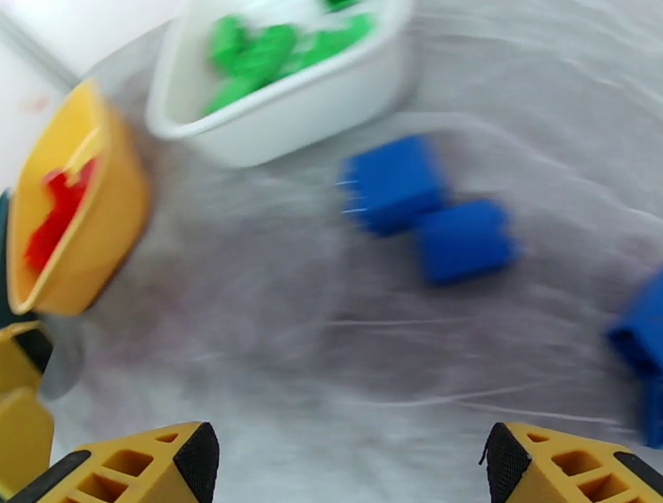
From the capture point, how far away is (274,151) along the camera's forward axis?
0.706 ft

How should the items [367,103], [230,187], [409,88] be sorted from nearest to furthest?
[367,103] → [409,88] → [230,187]

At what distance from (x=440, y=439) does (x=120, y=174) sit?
252 millimetres

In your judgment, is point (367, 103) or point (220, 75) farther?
point (220, 75)

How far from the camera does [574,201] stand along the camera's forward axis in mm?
157

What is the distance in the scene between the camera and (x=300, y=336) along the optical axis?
18.8 cm

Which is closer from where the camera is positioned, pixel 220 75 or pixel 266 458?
pixel 266 458

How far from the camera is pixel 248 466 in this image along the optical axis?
0.17m

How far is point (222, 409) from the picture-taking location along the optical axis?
190 mm

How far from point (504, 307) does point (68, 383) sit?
34.2 centimetres

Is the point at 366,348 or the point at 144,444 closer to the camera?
the point at 144,444

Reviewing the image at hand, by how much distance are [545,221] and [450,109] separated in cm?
8.6

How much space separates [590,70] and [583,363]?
182 mm

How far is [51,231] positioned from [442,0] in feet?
1.27

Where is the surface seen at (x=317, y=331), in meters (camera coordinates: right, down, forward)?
(-0.007, 0.040, 0.186)

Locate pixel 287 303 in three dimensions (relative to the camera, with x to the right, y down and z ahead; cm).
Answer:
(-2.3, 2.7, 19.6)

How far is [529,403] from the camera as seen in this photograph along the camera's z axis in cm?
13.7

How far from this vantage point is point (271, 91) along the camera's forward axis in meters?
0.16

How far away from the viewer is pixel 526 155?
174 millimetres

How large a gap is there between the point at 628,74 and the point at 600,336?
17.7 centimetres

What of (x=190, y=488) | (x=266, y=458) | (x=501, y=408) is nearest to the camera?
(x=190, y=488)

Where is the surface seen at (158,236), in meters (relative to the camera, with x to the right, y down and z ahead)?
(-0.126, -0.011, 0.253)

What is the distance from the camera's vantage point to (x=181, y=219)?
248 millimetres
